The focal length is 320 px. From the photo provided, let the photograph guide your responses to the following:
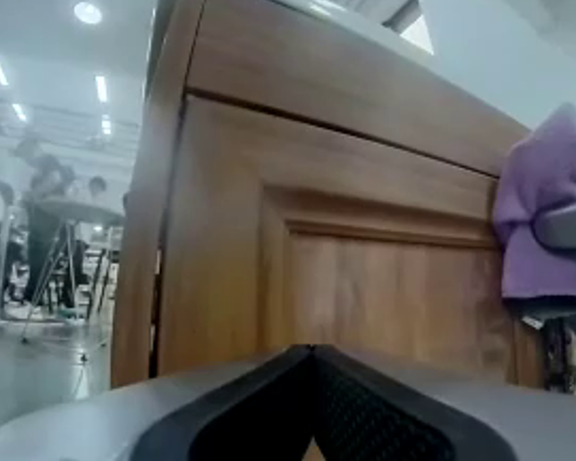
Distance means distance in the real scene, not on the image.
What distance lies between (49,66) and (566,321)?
6959 mm

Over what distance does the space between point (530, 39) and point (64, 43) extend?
6.590 meters

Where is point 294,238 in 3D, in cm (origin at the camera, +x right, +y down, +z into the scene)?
(0.3, 0.4, 13.9)

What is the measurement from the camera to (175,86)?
4.67 inches

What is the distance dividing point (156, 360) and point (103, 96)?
648.4 cm

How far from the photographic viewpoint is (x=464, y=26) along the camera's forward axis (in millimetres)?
2669

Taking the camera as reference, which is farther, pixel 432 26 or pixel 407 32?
pixel 407 32

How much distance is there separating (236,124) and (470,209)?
0.157m

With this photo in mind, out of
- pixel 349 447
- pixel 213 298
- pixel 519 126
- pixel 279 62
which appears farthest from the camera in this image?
pixel 519 126

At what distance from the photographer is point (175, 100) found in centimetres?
11.8

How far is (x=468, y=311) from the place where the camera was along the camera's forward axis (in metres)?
0.178

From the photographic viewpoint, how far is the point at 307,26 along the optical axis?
0.161 meters

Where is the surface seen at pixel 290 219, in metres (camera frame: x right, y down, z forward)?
(0.001, -0.004, 0.137)

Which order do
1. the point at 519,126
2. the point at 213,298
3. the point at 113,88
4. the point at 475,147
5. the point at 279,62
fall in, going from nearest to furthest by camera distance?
the point at 213,298
the point at 279,62
the point at 475,147
the point at 519,126
the point at 113,88

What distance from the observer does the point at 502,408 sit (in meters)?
0.060

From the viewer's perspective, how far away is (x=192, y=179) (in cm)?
11.8

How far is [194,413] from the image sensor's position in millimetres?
71

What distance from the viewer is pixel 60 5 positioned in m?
3.906

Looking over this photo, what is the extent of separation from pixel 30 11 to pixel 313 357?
6659 mm

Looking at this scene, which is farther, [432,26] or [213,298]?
[432,26]

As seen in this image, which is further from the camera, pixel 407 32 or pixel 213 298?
pixel 407 32

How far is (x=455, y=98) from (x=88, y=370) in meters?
1.429

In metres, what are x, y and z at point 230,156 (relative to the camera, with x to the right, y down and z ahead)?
(-0.023, -0.030, 0.126)
